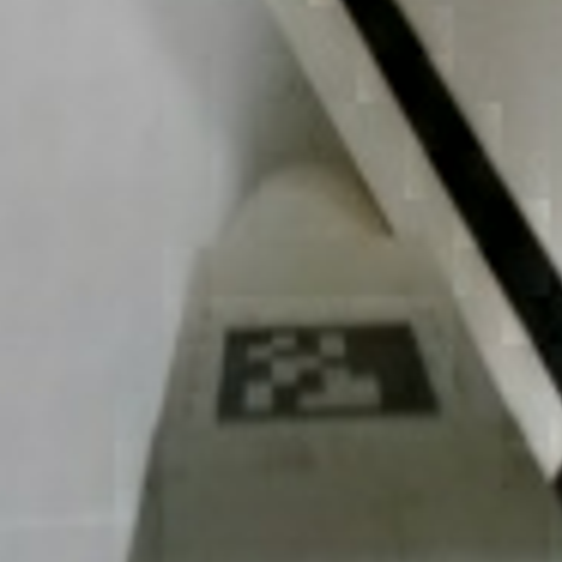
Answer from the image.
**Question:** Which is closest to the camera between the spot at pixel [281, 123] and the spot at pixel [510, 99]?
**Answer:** The spot at pixel [510, 99]

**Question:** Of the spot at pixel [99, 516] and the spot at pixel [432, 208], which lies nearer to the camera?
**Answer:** The spot at pixel [432, 208]

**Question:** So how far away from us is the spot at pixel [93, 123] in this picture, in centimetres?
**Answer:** 15.1 centimeters

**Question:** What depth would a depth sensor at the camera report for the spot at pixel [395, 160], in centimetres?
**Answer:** 13.0 centimeters

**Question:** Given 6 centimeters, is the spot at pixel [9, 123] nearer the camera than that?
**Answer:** No

